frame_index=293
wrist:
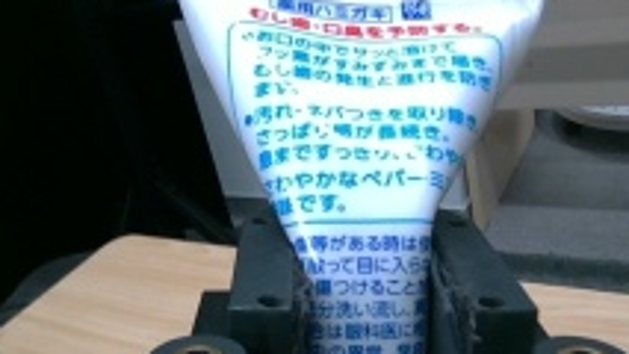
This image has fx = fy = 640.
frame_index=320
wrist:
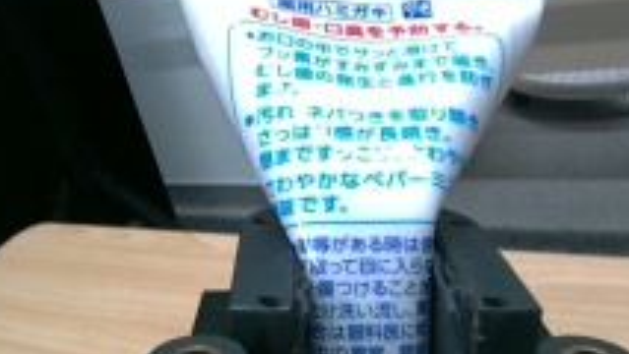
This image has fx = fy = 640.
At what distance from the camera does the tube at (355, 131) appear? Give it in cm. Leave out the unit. 10
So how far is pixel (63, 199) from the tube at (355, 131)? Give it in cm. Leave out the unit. 151
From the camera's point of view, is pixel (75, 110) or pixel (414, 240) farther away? pixel (75, 110)
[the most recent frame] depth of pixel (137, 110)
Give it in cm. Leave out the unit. 141
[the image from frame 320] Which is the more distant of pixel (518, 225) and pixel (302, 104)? pixel (518, 225)
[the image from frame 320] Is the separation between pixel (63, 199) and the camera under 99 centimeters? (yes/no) No
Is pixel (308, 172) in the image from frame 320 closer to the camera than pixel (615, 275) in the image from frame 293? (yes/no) Yes
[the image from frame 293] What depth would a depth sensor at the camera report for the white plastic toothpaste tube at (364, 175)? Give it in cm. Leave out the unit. 10
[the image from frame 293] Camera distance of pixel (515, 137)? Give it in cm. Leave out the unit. 181
